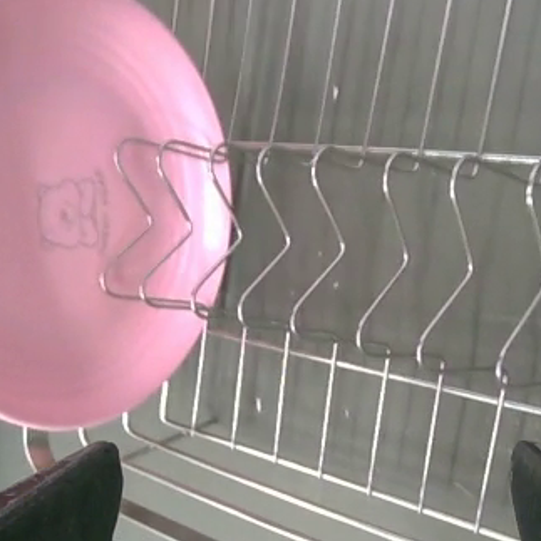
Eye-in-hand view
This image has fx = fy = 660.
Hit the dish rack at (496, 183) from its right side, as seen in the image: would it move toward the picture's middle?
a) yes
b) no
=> a
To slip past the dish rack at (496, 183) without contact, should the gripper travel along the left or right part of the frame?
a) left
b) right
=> a
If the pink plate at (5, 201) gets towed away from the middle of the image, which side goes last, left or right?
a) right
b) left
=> a
